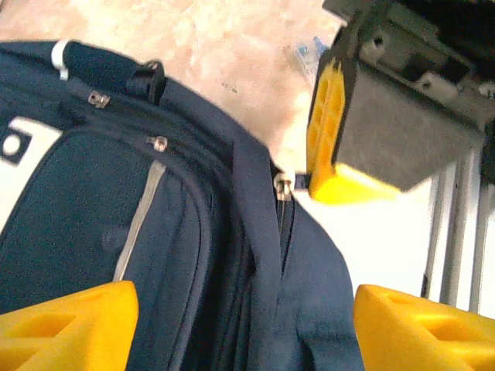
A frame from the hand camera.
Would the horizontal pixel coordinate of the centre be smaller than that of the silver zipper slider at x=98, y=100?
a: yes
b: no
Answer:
b
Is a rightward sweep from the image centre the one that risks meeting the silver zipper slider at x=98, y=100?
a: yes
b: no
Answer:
b
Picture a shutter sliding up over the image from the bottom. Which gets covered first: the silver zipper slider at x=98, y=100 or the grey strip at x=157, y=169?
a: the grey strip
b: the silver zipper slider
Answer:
a
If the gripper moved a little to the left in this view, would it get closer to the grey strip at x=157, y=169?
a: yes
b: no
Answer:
a
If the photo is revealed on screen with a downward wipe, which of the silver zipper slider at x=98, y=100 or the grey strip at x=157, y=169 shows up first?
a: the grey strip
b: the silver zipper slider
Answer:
b
